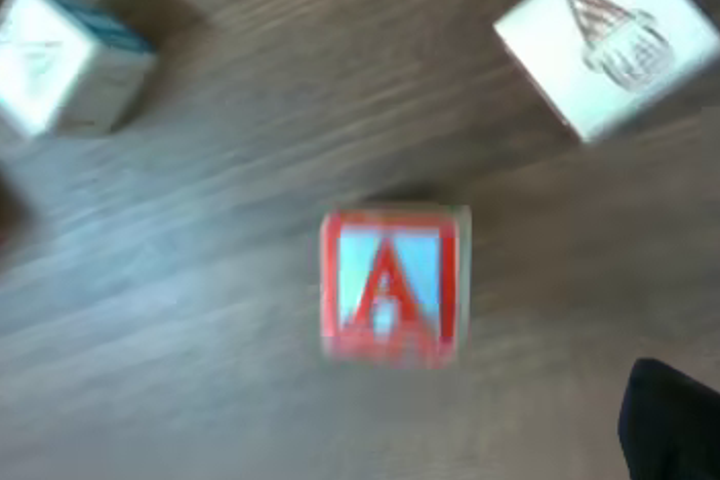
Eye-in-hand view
Q1. To back off from the plain whitish cube at (610, 35), should the gripper slide right or left?
A) right
B) left
A1. B)

Q2. If the gripper has to reach the plain whitish cube at (610, 35), which way should it move vertically in the image, up or down?
A) up
B) down
A2. A)

